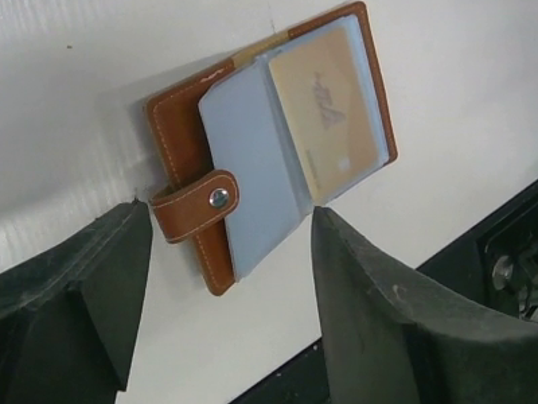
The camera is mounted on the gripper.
> Turning the photo 90 degrees so its right edge becomes the bottom, would the gold credit card near [315, 78] be below or above the gripper?
below
> Would an arrow drawn from the gripper pointing toward the gold credit card near [315, 78] aim to the right or left?
right
